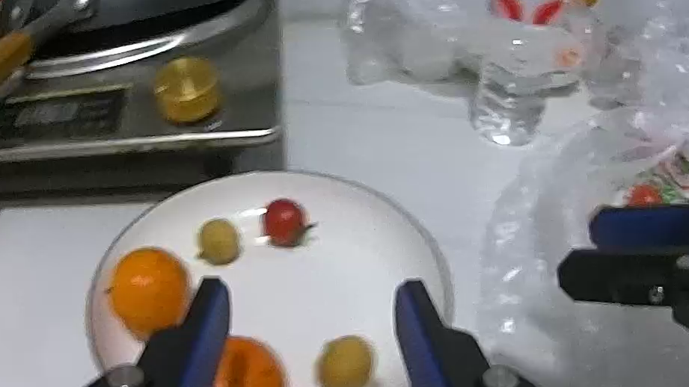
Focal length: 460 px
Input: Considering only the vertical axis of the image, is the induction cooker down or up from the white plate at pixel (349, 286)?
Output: up
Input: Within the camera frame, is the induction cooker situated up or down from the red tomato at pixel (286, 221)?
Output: up
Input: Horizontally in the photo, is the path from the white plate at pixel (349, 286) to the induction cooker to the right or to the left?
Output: left
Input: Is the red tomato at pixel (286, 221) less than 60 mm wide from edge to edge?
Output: Yes
